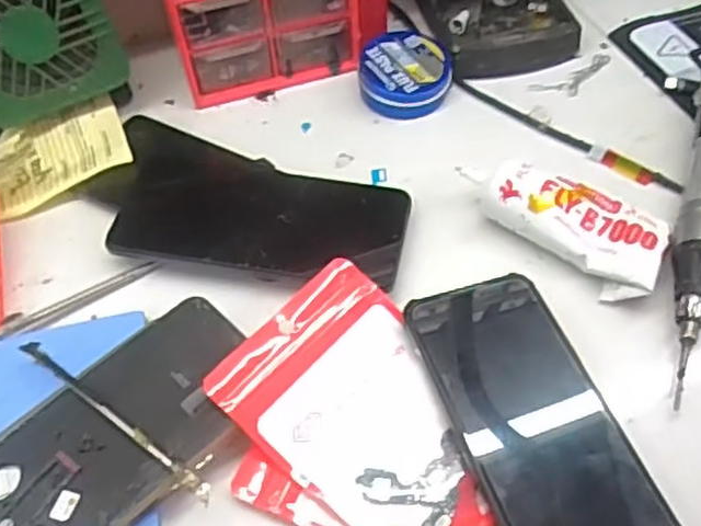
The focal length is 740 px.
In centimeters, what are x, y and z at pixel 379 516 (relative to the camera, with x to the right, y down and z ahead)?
(1.3, 11.6, 33.8)

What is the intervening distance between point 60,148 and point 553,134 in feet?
1.068

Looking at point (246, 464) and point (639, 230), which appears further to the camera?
point (639, 230)

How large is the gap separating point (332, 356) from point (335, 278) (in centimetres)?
4.4

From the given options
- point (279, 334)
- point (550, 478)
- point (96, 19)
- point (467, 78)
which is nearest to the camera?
point (550, 478)

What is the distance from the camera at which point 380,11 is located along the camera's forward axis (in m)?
0.519

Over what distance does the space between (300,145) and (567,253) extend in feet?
0.636

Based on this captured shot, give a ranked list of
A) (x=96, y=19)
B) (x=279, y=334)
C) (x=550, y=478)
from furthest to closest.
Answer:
(x=96, y=19), (x=279, y=334), (x=550, y=478)

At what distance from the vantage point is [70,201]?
475 mm

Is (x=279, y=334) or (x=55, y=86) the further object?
(x=55, y=86)

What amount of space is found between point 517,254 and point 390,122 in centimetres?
14.0

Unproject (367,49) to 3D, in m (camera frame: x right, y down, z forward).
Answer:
(0.012, -0.149, 0.519)

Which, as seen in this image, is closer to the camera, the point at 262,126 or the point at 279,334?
the point at 279,334

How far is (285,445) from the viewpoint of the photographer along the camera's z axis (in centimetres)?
35.6

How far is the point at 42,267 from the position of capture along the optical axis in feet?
1.478

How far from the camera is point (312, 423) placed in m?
0.365

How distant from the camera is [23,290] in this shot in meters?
0.439

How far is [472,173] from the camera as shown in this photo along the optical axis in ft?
1.465

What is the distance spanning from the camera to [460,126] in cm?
50.1

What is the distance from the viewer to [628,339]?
0.394 m

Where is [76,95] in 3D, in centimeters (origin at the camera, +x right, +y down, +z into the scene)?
(-17.9, -10.9, 49.6)

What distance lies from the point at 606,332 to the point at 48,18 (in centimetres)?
38.4

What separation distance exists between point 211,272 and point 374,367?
11.3 centimetres
